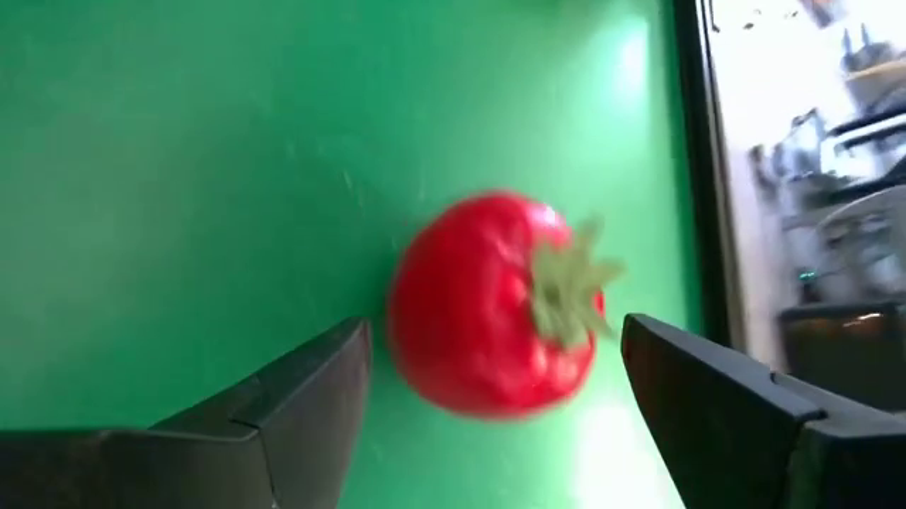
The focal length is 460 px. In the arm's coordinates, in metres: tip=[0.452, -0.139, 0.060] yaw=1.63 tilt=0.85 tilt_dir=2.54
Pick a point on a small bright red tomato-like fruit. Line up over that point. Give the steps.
Small bright red tomato-like fruit: pixel (489, 303)
Spot straight below the gripper: (481, 334)
Gap right in the picture ≈ 0.001 m
Gap up in the picture ≈ 0.008 m
Picture right, in the arm's axes = (cos(yaw), sin(yaw)) = (cos(1.63), sin(1.63)) = (-0.059, 0.998)
Picture up, in the arm's axes = (-sin(yaw), cos(yaw)) = (-0.998, -0.059)
Move = gap right × picture right + gap up × picture up = 0.001 × (-0.059, 0.998) + 0.008 × (-0.998, -0.059) = (-0.008, 0.001) m
Target = tip + move = (0.452, -0.139) + (-0.008, 0.001) = (0.444, -0.138) m
Distance to move = √((-0.008)² + 0.001²) = 0.008 m
Lined up before the move (within 0.02 m)? 0.008 < 0.02, so yes
